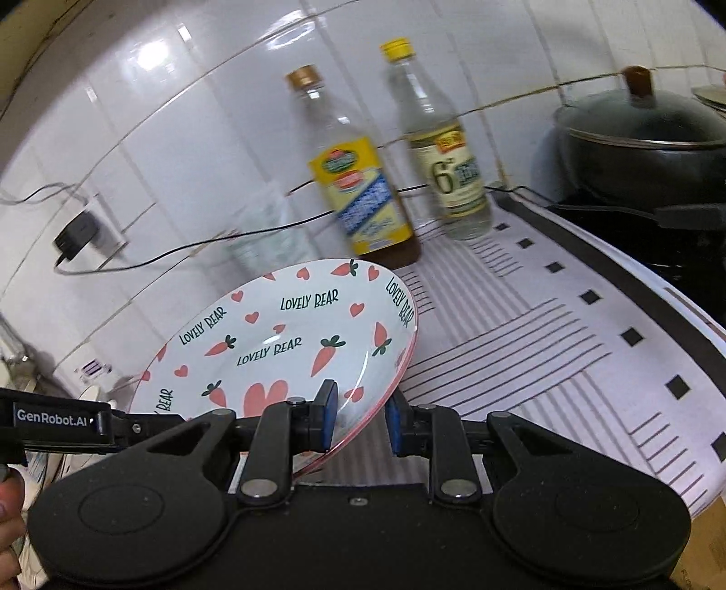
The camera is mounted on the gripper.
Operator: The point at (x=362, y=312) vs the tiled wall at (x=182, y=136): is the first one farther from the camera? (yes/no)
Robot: no
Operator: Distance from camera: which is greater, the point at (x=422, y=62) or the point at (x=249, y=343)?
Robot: the point at (x=422, y=62)
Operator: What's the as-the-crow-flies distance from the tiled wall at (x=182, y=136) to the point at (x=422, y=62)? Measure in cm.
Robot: 32.1 centimetres
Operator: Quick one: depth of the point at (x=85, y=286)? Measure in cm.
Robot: 43.1 centimetres
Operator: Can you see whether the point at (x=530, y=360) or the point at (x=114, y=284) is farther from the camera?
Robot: the point at (x=114, y=284)
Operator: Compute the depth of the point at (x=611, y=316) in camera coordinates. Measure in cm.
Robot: 20.8 centimetres
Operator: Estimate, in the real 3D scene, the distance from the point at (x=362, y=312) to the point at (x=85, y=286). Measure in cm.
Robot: 51.1 centimetres
